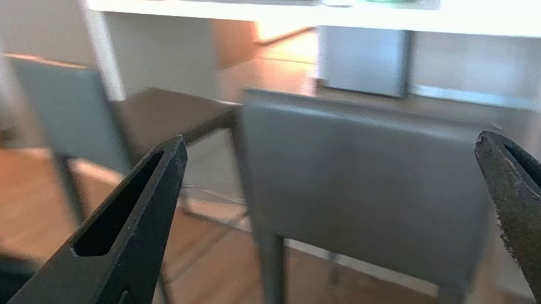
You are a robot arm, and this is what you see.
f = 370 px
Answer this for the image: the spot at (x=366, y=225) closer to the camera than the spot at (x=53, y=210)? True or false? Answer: true
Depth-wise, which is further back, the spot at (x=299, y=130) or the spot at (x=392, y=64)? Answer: the spot at (x=392, y=64)
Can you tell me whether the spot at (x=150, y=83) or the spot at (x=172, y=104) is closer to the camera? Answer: the spot at (x=172, y=104)
